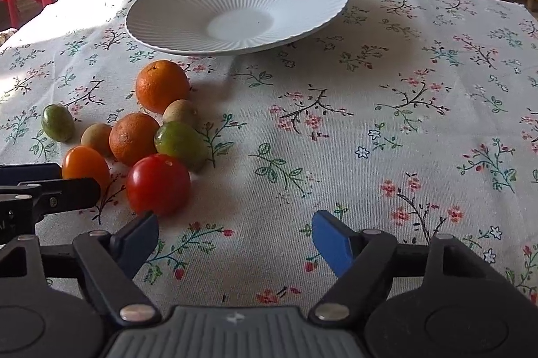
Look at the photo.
[request] If I exchange the positions of the green fruit @ (58, 121) and the red tomato @ (159, 181), which way does the green fruit @ (58, 121) travel in this photo, left or right?
[reply] right
[request] In the camera's view, should the gripper head right or left to get from the red tomato @ (159, 181) to the green fruit @ (58, 121)?
[reply] left
